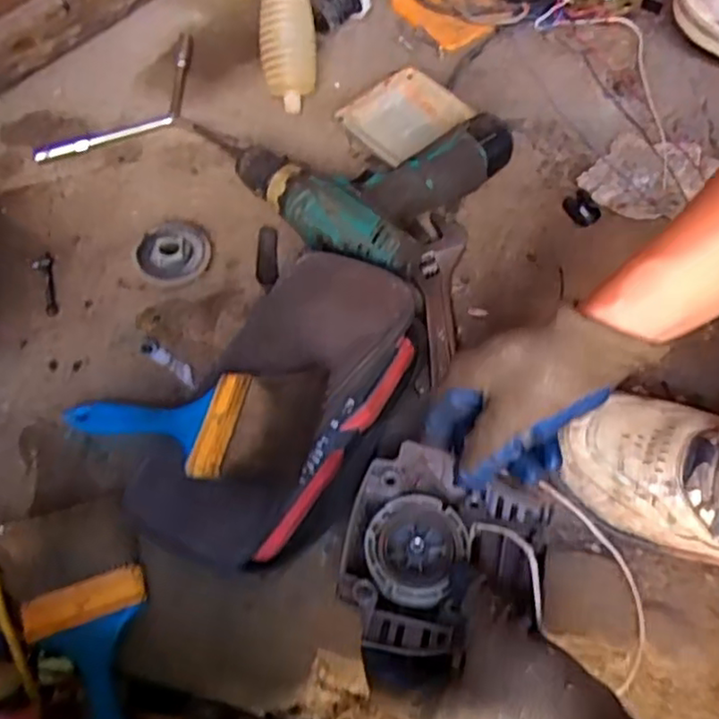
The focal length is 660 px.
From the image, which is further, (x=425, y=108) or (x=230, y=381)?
(x=425, y=108)

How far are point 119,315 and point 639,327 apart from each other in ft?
1.298

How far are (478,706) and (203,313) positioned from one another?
1.173ft

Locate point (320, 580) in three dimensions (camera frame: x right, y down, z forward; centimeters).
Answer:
(-2.6, 15.0, 44.8)

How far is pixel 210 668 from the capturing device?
1.404ft

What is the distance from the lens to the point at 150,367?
1.688 ft

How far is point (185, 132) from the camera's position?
25.04 inches

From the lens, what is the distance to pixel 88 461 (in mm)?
480

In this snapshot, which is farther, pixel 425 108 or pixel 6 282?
pixel 425 108

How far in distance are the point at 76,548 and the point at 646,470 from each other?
0.379 meters

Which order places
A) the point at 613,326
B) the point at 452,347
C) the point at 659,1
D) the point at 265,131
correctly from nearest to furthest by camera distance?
1. the point at 613,326
2. the point at 452,347
3. the point at 265,131
4. the point at 659,1

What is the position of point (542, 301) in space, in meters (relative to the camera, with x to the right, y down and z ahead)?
(0.157, -0.049, 0.565)

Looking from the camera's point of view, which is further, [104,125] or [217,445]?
[104,125]

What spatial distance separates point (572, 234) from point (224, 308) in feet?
1.050

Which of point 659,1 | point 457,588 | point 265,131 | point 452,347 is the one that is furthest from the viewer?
point 659,1

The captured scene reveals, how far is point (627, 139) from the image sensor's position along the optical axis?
2.196 ft

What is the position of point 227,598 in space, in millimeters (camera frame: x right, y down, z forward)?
(-88, 160, 442)

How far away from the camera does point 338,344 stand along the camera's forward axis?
46.2 cm

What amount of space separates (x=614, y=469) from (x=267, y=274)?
30.6cm

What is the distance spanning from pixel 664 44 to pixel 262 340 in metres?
0.610

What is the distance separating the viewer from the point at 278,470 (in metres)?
0.405

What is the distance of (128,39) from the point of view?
0.718 metres

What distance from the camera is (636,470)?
0.438 meters
